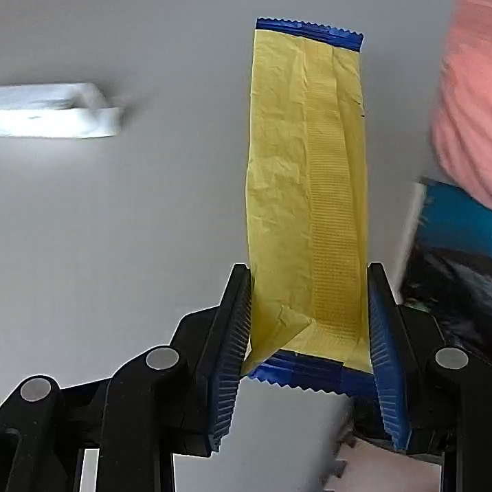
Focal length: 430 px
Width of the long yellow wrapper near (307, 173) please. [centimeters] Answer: 3.6 centimeters
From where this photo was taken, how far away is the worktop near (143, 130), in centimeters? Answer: 21.4 centimeters
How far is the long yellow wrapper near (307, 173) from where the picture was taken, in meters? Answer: 0.127 meters
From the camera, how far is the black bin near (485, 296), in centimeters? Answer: 66.9 centimeters
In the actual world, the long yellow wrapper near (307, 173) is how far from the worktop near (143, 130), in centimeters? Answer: 12.7 centimeters
